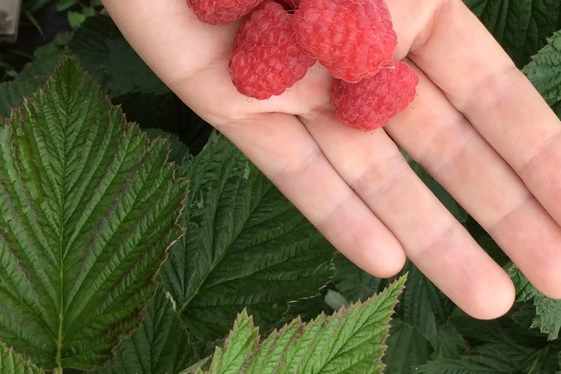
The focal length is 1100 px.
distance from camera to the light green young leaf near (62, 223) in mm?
I'd estimate 311 mm.

